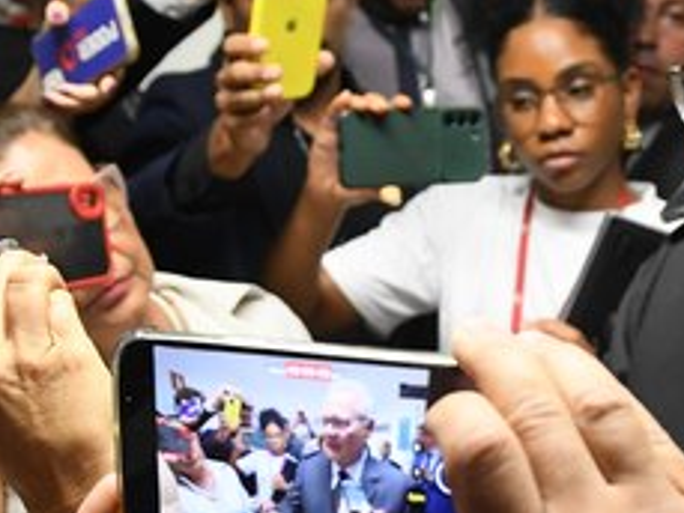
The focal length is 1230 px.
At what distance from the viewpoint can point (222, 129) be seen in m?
2.22

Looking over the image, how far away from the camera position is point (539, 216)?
7.40 ft

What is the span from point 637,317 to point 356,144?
672 millimetres

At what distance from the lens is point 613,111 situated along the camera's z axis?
2.23 meters

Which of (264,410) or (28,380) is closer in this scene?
(264,410)

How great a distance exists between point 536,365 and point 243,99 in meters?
1.61

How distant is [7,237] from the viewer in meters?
1.40

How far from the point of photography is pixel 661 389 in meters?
1.60

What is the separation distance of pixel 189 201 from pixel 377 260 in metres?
0.36

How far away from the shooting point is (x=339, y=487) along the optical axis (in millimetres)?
796

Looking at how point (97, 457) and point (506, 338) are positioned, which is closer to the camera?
point (506, 338)

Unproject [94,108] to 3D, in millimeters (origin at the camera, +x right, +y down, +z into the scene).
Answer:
(-417, -252, 2271)

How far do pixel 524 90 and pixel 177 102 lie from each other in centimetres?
89

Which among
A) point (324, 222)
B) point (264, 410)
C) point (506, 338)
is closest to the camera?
point (506, 338)

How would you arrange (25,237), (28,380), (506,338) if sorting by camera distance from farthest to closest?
(25,237) > (28,380) > (506,338)

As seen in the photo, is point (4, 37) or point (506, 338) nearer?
point (506, 338)

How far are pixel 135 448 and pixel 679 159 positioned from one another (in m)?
2.01

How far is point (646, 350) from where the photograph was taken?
65.4 inches

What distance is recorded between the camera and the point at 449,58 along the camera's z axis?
3.52 meters

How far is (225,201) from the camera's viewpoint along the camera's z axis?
7.66 feet

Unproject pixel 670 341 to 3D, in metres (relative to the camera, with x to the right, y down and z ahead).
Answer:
(0.45, 0.12, 1.64)

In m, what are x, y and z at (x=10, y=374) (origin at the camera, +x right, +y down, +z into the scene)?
(-0.26, 0.10, 1.03)

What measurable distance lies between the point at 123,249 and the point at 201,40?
10.3 feet
